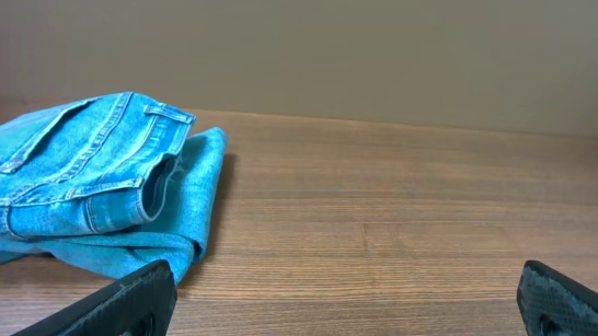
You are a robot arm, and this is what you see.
| end effector approach distance the denim at <110, 178> | 17.0 centimeters |
| the denim at <110, 178> L/R of the jaws | Left |
